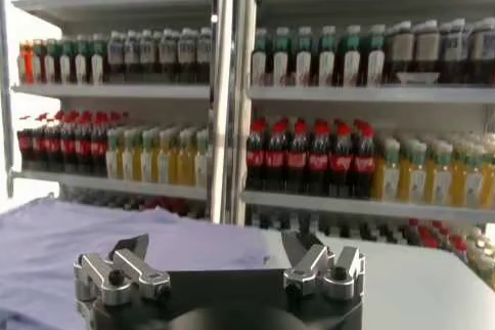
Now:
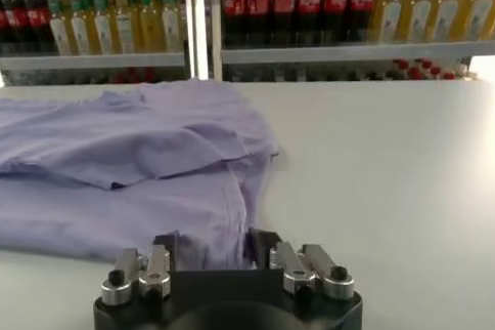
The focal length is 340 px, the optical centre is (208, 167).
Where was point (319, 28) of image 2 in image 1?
[327, 182]
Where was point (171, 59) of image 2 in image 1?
[198, 193]
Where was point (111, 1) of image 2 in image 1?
[156, 143]
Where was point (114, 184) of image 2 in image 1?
hidden
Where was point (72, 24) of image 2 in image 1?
[122, 156]
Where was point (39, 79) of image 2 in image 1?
[88, 193]
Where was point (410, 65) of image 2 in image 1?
[420, 223]
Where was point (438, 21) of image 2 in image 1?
[435, 188]
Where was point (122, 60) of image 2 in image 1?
[157, 189]
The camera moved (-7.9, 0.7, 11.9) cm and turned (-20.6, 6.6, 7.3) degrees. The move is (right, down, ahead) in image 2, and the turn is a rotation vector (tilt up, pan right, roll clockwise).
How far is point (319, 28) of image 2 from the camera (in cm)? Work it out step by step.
Match in image 1: (327, 182)
Lens distortion: small
Corrected for the turn = (327, 182) rotated by (20.6, -6.6, -7.3) degrees = (283, 44)
Parallax in x = 283 - 319 = -36 px
Pixels from centre = 283 - 208 = 75 px
Depth = (focal length × move right - pixels from centre × move ahead) / parallax = (340 × (-7.9) - 75 × 11.9) / (-36) = (-2686 - 892.5) / (-36) = -3578.5 / (-36) = 99.4 cm
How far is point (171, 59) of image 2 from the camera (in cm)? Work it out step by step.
Match in image 1: (198, 193)
Lens distortion: small
Corrected for the turn = (198, 193) rotated by (20.6, -6.6, -7.3) degrees = (152, 72)
Parallax in x = 152 - 171 = -19 px
Pixels from centre = 152 - 208 = -56 px
Depth = (focal length × move right - pixels from centre × move ahead) / parallax = (340 × (-7.9) - (-56) × 11.9) / (-19) = (-2686 - (-666.4)) / (-19) = -2019.6 / (-19) = 106.3 cm
